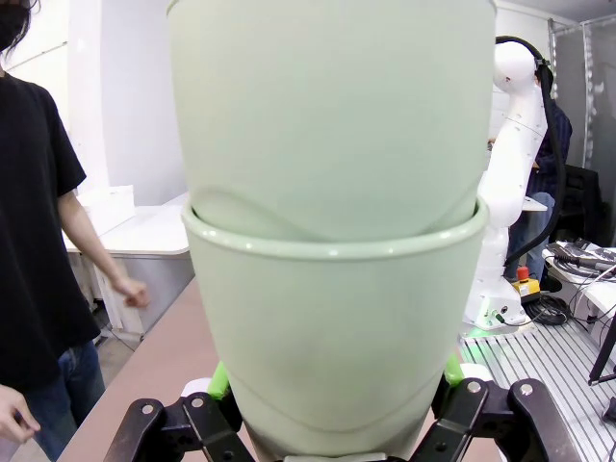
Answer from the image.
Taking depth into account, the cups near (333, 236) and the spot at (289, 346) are 2.6 cm apart.
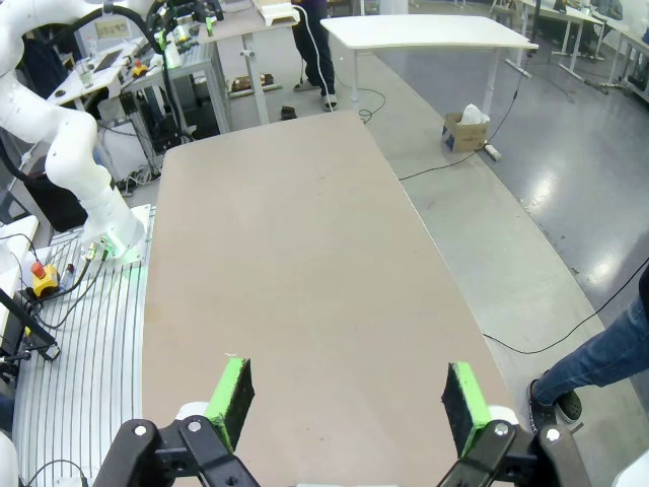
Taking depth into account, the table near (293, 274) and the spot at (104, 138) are 233.2 cm apart.
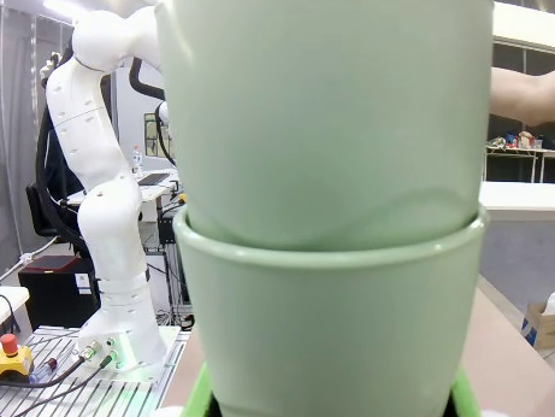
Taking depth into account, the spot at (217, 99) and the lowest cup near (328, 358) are 4.9 cm apart.
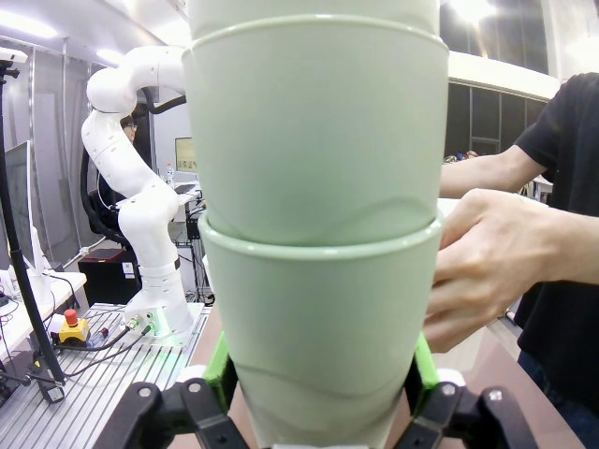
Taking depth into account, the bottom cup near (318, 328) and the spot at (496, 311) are 18.8 cm apart.
